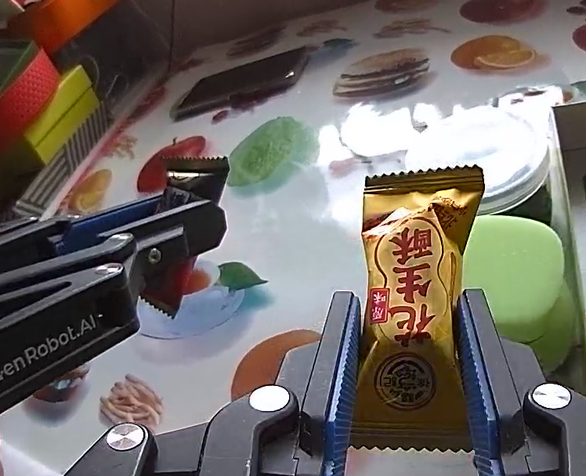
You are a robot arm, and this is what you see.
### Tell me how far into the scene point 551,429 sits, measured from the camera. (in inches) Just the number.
2.7

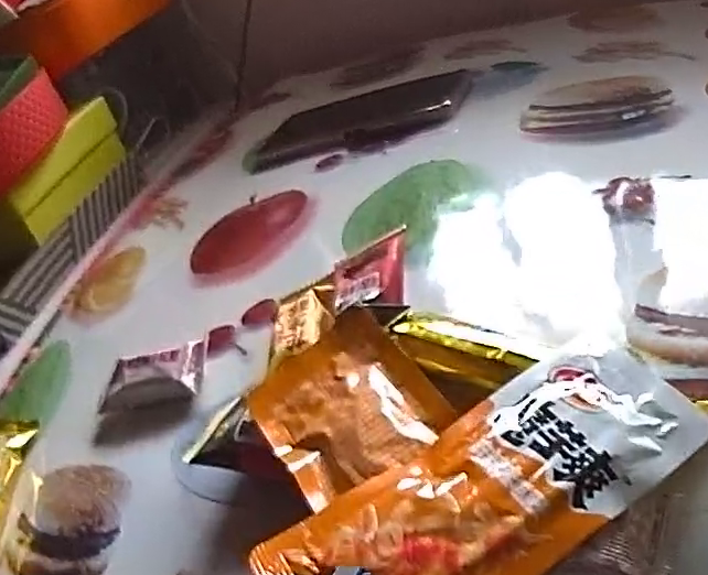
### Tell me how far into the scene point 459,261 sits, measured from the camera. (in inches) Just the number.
11.9

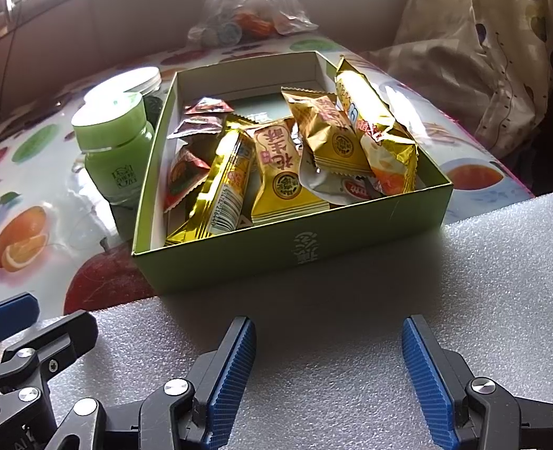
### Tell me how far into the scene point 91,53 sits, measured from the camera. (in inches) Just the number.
22.5

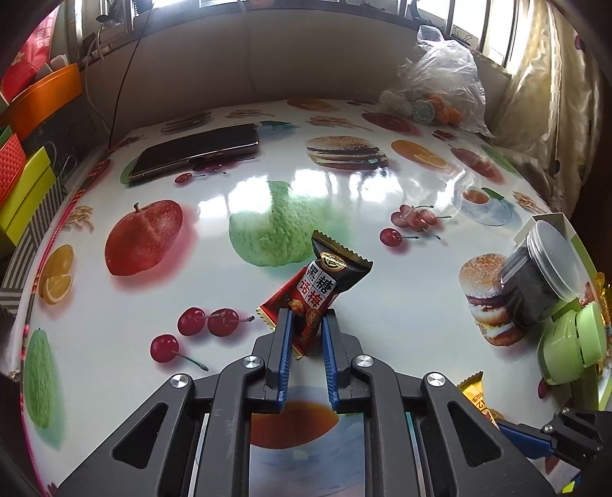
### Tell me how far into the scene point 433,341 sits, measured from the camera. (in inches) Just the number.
4.9

